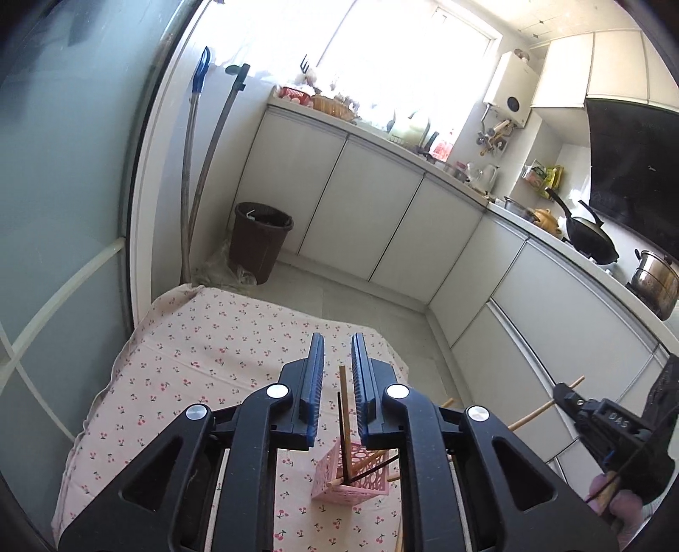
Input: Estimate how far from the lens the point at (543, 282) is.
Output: 0.743 m
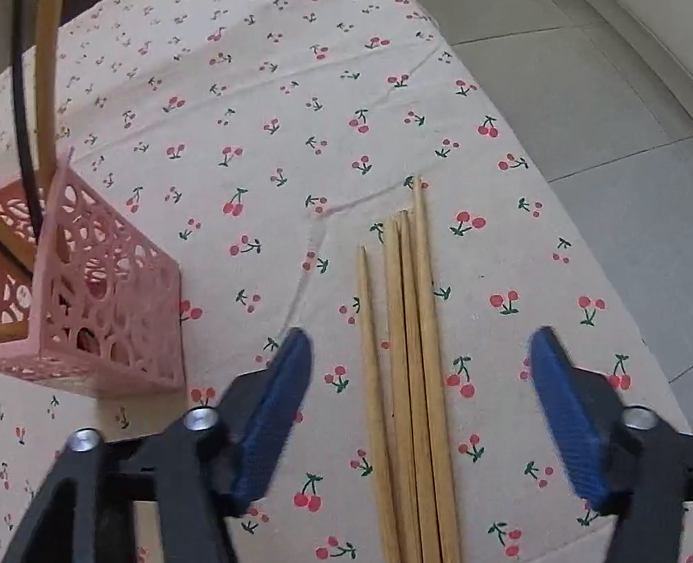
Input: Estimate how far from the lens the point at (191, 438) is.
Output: 0.078 m
